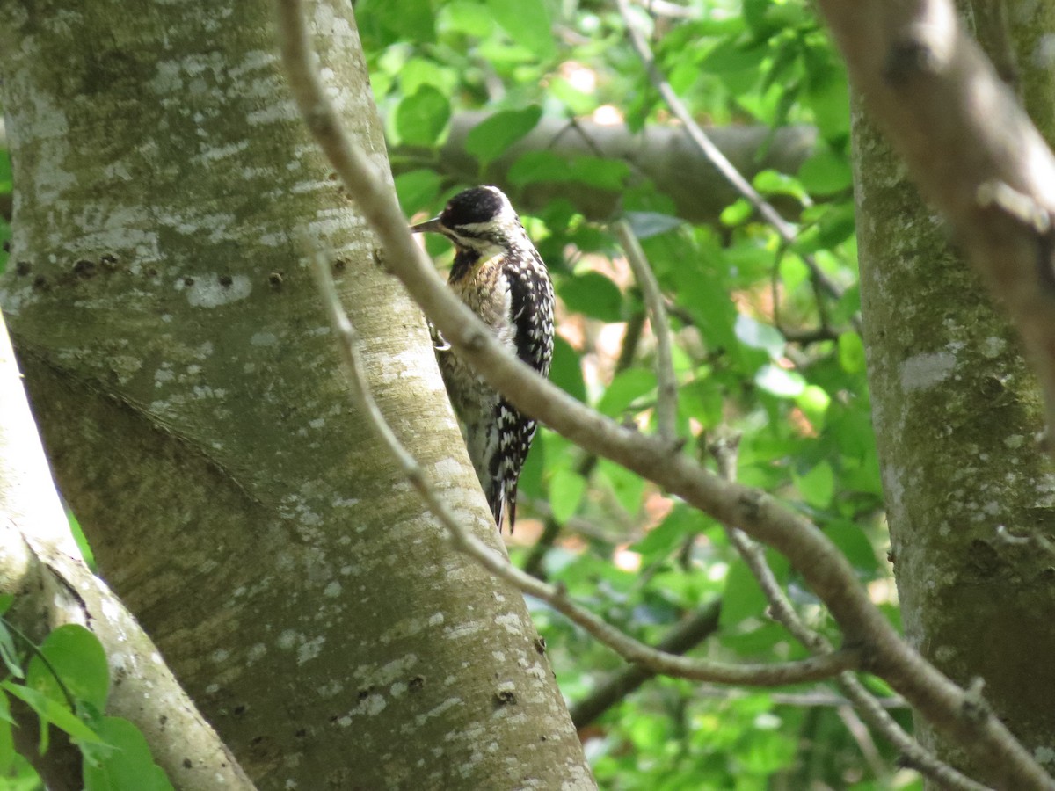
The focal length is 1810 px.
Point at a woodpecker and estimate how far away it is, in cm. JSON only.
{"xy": [512, 320], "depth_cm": 99.4}
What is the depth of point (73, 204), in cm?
62.2
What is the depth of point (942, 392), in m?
0.61
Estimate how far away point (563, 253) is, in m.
0.86
